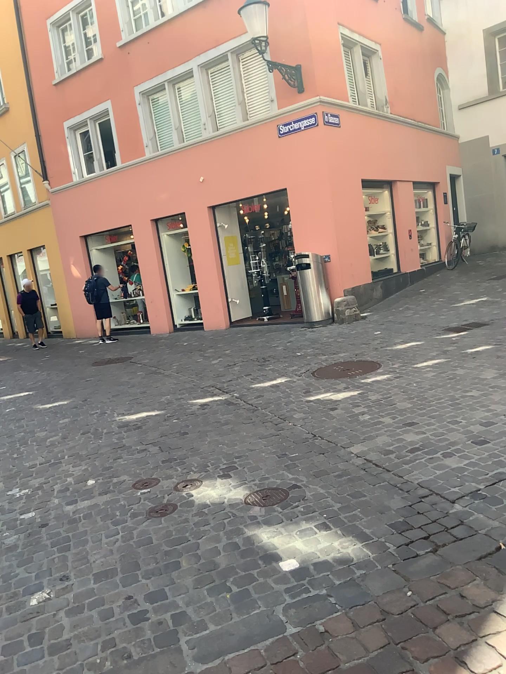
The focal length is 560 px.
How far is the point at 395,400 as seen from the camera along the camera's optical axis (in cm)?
461

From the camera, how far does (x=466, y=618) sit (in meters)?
1.95

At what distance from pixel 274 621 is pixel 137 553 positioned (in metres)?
0.90

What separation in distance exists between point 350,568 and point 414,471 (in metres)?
1.03

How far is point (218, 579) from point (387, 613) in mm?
723

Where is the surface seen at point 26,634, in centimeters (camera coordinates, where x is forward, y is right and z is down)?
(222, -90, 118)

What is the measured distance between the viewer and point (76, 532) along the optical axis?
3037 millimetres

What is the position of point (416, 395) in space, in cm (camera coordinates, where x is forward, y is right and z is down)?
(465, 134, 50)

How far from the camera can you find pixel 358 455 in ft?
11.7

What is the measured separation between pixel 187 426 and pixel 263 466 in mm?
1328

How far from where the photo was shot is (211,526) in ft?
9.36

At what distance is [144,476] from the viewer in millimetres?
3697

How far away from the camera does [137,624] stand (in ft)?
7.08

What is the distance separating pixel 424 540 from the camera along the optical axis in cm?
248

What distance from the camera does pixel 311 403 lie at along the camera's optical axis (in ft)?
16.1

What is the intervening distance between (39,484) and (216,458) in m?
1.23

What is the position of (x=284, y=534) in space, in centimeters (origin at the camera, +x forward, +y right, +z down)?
(268, 15, 95)
